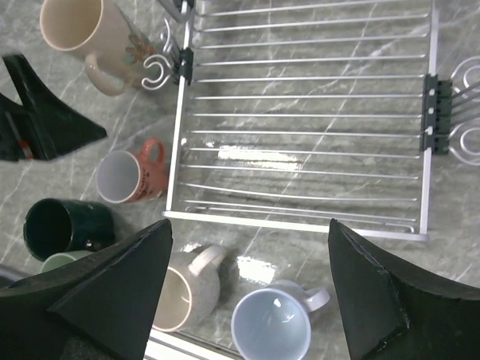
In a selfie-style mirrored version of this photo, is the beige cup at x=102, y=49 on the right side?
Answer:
yes
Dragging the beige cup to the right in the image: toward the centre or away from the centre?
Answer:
toward the centre
